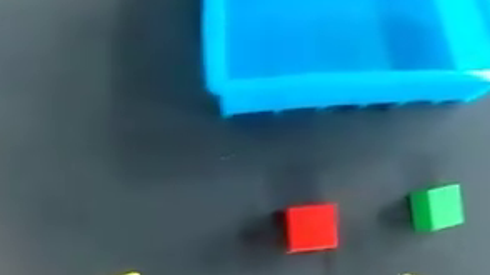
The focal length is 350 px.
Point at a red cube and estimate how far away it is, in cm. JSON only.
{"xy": [310, 224], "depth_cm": 22.5}
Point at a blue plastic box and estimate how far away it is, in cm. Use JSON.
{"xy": [340, 2], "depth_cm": 28.6}
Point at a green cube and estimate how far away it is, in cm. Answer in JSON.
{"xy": [437, 207], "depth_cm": 23.1}
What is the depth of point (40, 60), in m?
0.265
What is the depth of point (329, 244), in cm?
22.3
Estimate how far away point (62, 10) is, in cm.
27.7
